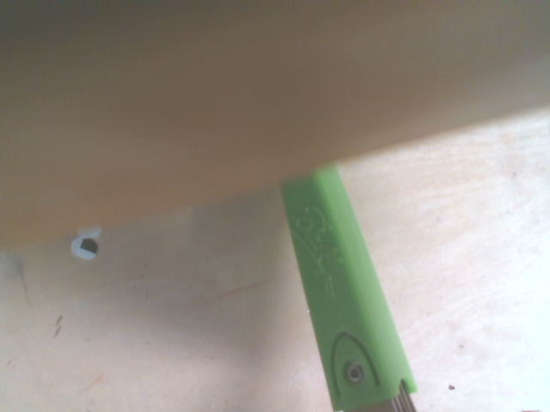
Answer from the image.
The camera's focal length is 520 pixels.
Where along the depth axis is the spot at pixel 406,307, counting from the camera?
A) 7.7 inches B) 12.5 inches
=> A
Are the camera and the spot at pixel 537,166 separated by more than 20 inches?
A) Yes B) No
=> B
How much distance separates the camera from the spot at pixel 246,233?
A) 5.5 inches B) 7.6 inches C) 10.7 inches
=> B
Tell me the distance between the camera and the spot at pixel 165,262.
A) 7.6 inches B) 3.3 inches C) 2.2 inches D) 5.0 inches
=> A
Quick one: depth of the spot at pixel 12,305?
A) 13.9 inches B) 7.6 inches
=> B
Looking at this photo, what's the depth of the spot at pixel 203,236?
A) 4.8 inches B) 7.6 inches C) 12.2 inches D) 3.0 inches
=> B
